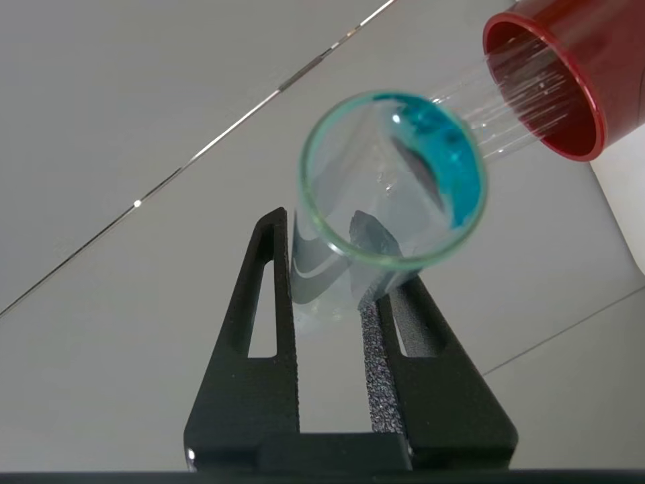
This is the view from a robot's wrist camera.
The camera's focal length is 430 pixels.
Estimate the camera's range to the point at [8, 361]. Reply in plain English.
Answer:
Along the camera's viewing axis, the point at [8, 361] is 45.7 centimeters out.
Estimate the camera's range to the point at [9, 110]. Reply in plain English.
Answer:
Along the camera's viewing axis, the point at [9, 110] is 35.1 centimeters out.
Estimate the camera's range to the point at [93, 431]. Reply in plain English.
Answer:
Along the camera's viewing axis, the point at [93, 431] is 51.2 centimeters out.
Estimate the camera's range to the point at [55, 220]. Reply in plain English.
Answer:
Along the camera's viewing axis, the point at [55, 220] is 39.9 centimeters out.
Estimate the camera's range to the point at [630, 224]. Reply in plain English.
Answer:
Along the camera's viewing axis, the point at [630, 224] is 45.1 centimeters out.
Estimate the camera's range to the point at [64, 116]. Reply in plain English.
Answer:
Along the camera's viewing axis, the point at [64, 116] is 36.0 centimeters out.
